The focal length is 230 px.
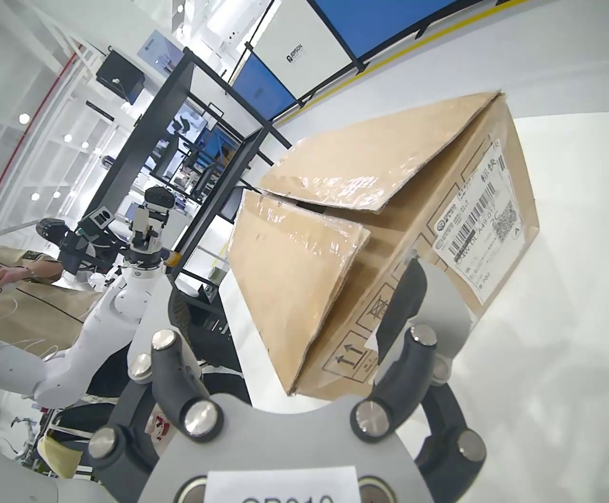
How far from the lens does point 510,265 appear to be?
21.2 centimetres

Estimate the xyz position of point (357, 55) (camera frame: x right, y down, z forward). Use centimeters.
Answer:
(69.6, -221.4, 239.1)

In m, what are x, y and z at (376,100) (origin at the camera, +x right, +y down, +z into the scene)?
(0.714, -1.360, 1.943)

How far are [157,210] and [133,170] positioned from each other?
576 mm

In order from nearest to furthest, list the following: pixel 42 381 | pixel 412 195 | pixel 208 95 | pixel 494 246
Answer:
pixel 412 195 < pixel 494 246 < pixel 42 381 < pixel 208 95

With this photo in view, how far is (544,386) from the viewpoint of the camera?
0.563ft

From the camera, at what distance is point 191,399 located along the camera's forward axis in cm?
6.4

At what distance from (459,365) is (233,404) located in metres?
0.251

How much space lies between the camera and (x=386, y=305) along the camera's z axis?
6.01 inches

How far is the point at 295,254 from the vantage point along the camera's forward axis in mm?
189

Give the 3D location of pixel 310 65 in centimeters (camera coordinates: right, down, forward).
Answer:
(20.7, -242.8, 280.4)

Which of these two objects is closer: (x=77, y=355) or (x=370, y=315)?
(x=370, y=315)

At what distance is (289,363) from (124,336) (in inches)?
20.66

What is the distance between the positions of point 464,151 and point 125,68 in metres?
4.983

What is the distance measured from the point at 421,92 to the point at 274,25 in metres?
2.134

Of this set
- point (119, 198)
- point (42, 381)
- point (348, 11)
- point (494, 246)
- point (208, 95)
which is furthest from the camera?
point (208, 95)

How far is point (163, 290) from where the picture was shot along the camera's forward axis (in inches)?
3.78

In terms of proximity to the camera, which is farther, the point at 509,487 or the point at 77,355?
the point at 77,355

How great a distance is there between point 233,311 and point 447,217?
1.946ft

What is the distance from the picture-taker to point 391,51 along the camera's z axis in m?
2.180

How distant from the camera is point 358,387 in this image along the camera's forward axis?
0.175 metres

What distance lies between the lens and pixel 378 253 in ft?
0.499

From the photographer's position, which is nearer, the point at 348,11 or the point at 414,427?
the point at 414,427
